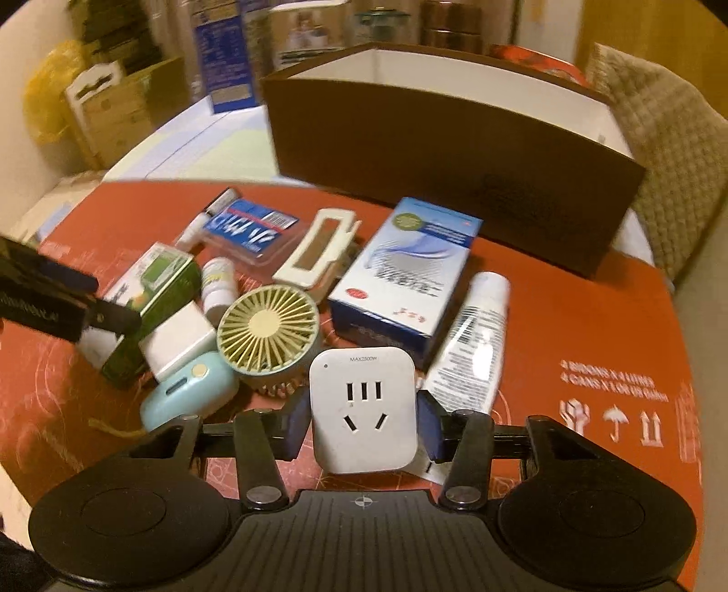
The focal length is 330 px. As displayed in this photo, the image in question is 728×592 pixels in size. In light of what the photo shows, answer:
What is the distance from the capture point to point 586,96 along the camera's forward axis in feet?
0.976

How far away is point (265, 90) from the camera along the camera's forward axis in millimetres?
264

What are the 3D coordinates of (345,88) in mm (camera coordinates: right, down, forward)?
(-15, -184, 232)

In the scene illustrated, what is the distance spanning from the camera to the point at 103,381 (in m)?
0.204

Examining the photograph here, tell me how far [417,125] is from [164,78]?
1.204 meters

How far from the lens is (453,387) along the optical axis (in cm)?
19.2

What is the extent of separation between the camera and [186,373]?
17.7cm

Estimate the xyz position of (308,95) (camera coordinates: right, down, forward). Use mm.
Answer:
(-48, -193, 252)

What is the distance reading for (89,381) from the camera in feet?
0.668

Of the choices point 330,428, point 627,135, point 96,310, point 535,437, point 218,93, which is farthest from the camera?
point 218,93

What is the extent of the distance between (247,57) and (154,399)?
555 millimetres

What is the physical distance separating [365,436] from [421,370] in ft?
0.304

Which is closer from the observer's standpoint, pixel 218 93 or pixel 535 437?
pixel 535 437

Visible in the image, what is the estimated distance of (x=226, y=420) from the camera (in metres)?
0.191

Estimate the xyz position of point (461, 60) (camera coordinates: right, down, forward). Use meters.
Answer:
(0.132, -0.343, 0.350)

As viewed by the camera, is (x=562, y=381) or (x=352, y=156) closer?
(x=562, y=381)

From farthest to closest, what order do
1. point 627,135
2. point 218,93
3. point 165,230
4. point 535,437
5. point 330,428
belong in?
point 218,93 > point 165,230 > point 627,135 > point 330,428 > point 535,437

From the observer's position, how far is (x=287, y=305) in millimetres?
203

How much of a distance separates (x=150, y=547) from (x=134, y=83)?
1.348m

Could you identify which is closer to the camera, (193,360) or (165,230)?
(193,360)

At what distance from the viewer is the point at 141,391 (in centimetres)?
20.2

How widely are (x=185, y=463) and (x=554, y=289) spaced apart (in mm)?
277

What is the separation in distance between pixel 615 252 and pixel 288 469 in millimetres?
354
